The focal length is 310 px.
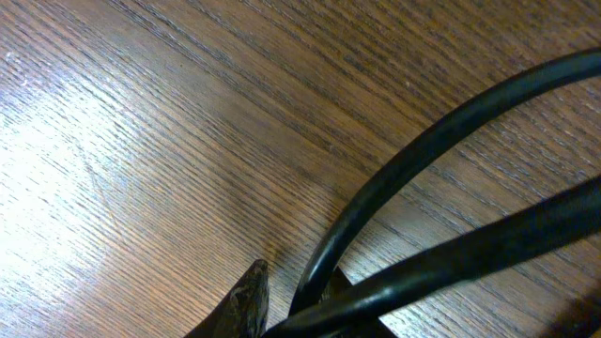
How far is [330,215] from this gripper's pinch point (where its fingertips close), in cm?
2.3

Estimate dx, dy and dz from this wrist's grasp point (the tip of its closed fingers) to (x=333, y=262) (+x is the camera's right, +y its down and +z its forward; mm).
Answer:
(10, -7, -8)

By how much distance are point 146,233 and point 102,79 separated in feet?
0.164

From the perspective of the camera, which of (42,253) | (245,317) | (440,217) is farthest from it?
(42,253)

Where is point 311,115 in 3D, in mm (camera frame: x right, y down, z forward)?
(3, -14, 82)

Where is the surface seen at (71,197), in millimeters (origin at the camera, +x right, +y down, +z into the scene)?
(-78, 9, 102)

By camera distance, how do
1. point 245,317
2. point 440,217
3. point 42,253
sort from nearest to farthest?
1. point 245,317
2. point 440,217
3. point 42,253

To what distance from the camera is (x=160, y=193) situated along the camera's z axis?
96 mm

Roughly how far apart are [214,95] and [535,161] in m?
0.086

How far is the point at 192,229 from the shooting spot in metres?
0.099

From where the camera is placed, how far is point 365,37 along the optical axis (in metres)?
0.074

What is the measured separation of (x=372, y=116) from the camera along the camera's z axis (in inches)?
3.14

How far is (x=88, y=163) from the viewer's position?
97 mm

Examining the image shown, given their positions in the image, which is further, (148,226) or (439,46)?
(148,226)

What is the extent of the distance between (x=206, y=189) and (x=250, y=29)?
0.047 metres

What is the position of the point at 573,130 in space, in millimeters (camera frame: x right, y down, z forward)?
(67, -9, 74)

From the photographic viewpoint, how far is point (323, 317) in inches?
2.65

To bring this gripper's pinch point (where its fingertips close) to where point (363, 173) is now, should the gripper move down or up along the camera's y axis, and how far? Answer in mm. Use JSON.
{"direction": "up", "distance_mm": 33}

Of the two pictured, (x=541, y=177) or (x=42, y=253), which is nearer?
(x=541, y=177)

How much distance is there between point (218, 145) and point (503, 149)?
3.03 inches

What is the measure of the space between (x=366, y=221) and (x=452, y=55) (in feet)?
0.155

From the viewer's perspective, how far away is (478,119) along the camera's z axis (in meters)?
0.074

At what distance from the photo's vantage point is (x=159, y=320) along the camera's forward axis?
0.374 feet

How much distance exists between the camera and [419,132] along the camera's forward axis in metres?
0.079

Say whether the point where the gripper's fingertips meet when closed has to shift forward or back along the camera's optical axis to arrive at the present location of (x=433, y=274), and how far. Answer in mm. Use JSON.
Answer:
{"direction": "back", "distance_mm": 38}
